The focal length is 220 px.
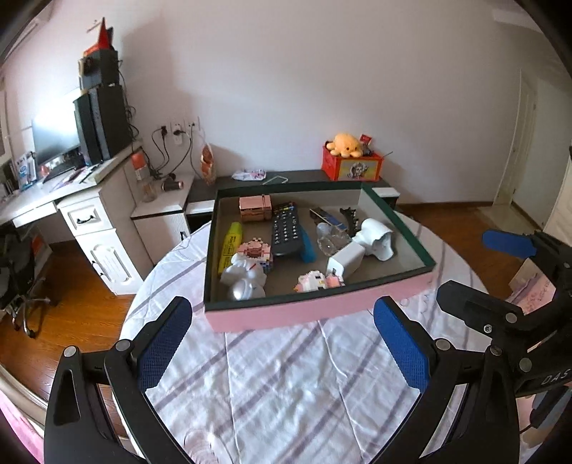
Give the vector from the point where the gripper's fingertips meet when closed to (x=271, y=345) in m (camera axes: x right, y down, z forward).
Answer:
(-0.010, 0.084, 0.084)

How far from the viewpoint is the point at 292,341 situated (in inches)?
8.59

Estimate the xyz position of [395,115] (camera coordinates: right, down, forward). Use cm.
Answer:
(78.5, -81.3, 119.5)

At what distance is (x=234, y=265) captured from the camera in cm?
23.8

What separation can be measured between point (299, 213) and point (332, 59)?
1130 millimetres

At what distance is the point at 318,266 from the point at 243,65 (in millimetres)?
1142

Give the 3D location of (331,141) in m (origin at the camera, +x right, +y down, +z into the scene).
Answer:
(0.317, -0.583, 1.258)

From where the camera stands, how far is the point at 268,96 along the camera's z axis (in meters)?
1.037

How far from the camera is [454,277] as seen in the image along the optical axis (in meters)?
0.272

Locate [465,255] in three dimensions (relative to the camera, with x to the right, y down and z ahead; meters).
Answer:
(1.503, 0.167, 1.315)

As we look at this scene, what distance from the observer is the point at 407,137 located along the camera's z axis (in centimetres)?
130.4

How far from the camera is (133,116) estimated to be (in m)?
0.918

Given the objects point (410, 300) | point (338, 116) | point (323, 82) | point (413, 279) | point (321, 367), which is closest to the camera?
point (321, 367)

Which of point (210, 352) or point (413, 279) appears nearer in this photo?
point (210, 352)

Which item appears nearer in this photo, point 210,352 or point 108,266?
point 210,352

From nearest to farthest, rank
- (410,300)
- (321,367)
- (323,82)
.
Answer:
(321,367)
(410,300)
(323,82)

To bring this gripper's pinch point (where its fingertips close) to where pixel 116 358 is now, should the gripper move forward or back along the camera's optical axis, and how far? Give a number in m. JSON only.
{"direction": "back", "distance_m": 0.076}

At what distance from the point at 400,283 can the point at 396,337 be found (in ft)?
0.565

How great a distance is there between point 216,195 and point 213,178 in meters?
0.917

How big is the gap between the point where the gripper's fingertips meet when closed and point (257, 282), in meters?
0.117

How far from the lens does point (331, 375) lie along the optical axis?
186mm

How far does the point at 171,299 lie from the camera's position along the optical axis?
253 millimetres

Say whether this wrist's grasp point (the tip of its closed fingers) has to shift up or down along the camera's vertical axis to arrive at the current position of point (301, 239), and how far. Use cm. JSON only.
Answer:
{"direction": "up", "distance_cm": 2.9}

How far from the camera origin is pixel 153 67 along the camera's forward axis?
777 millimetres

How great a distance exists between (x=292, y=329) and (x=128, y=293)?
123.0 centimetres

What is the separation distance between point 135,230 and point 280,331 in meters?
1.053

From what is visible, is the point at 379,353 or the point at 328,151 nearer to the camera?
the point at 379,353
